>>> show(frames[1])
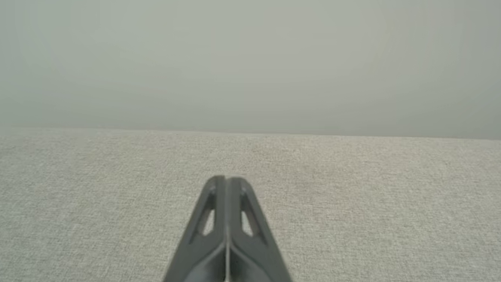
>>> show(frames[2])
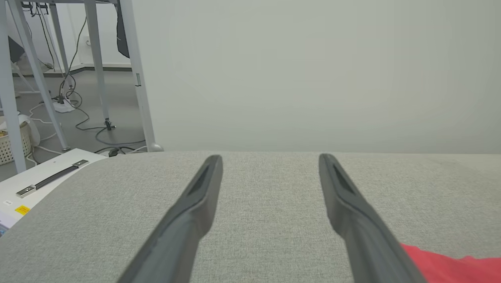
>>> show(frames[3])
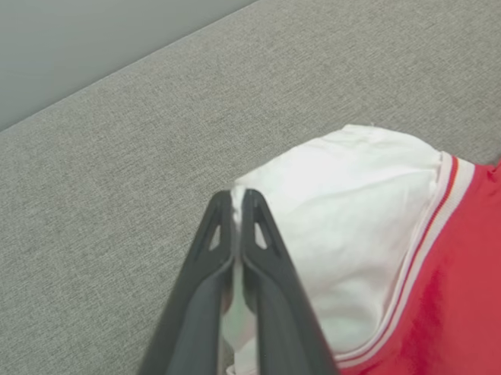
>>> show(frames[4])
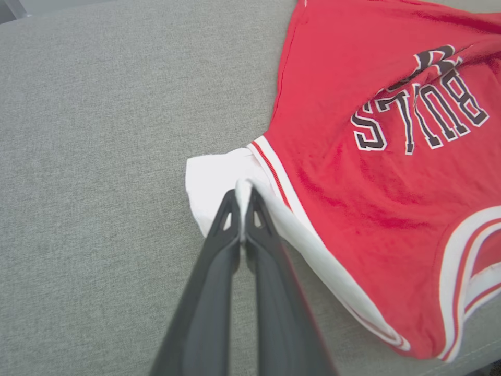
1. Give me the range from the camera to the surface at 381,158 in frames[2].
about 17 inches
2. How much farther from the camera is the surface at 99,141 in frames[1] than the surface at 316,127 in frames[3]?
7 inches
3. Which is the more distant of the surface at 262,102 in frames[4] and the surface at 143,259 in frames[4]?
the surface at 262,102 in frames[4]
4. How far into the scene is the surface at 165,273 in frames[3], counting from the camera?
about 7 inches
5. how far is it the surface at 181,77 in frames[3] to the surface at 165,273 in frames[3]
about 5 inches
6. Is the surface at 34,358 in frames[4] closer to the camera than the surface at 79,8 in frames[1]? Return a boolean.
true
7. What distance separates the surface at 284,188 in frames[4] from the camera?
about 7 inches
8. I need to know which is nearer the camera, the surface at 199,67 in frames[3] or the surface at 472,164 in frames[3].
the surface at 472,164 in frames[3]
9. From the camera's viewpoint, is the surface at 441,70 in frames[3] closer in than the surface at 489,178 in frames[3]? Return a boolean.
false
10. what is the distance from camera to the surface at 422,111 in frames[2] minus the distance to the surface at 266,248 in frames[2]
about 14 inches
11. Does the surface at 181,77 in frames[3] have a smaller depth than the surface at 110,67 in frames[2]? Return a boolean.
true
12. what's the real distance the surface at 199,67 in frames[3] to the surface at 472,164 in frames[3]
about 7 inches
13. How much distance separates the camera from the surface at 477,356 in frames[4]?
about 7 inches
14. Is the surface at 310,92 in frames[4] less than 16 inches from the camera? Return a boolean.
true
